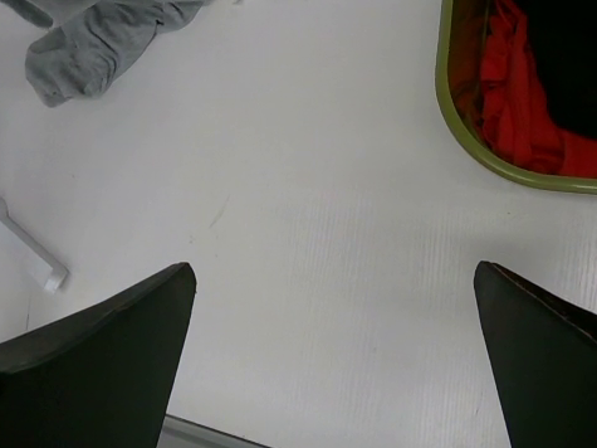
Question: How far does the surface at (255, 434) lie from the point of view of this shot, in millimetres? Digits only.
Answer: 533

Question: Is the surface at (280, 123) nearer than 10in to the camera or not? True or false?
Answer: false

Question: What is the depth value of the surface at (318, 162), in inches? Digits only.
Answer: 20.2

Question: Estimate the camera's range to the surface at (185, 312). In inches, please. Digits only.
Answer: 5.8

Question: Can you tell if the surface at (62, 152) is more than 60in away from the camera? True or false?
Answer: false

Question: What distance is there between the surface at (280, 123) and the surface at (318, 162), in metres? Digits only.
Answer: 0.065

